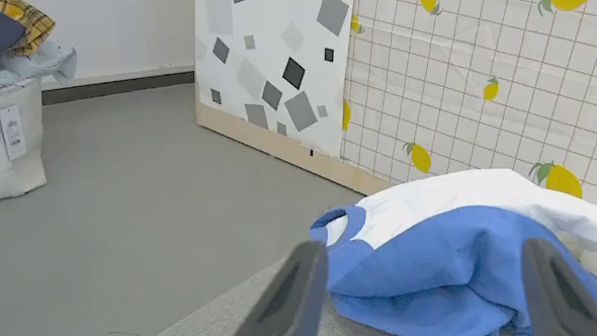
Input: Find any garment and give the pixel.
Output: 467,279
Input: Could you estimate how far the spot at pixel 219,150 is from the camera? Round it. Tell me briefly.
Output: The spot at pixel 219,150 sits about 158 centimetres away.
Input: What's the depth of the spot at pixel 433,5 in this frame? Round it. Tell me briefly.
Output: Roughly 104 centimetres from the viewpoint.
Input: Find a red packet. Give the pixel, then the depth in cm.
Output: This photo doesn't show any red packet.
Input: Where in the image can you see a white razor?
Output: I can't see the white razor here.
